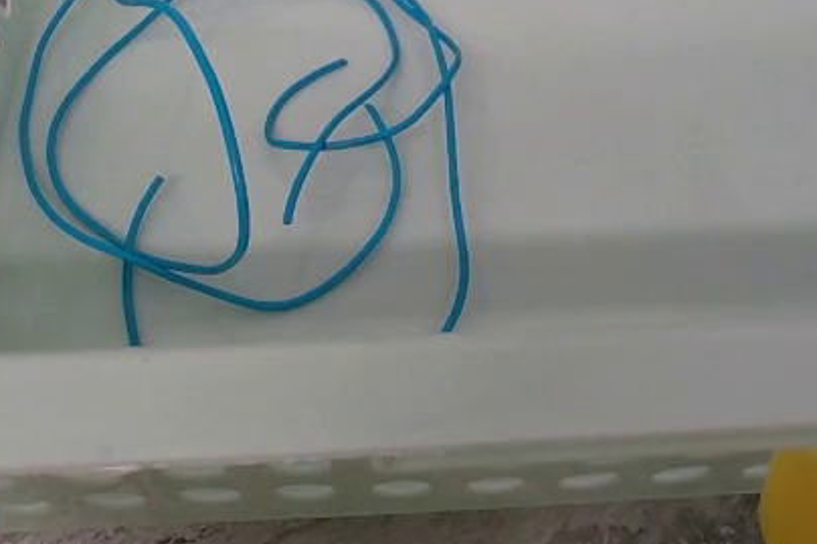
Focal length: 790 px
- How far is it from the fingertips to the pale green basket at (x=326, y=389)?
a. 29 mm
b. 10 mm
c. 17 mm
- a
